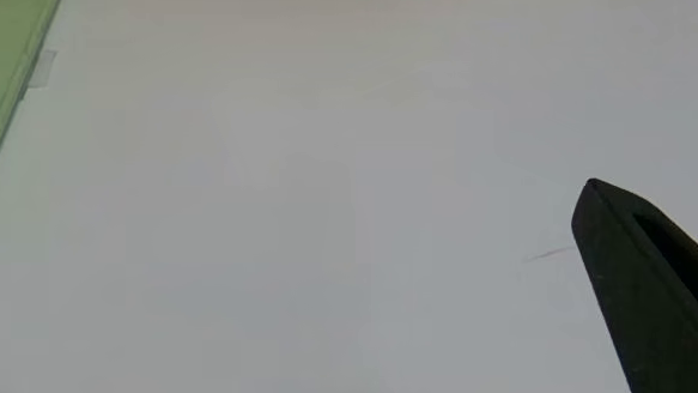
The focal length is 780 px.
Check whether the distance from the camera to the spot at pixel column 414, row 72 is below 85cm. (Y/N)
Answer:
Y
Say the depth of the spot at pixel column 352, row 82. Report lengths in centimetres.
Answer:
35.5
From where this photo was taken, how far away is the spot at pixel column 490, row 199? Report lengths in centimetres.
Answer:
30.4
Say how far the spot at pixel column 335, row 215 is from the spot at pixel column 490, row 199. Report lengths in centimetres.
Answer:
6.0
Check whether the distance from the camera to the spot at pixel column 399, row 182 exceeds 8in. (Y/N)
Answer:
Y
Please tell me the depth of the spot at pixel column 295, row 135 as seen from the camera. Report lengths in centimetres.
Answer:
31.7
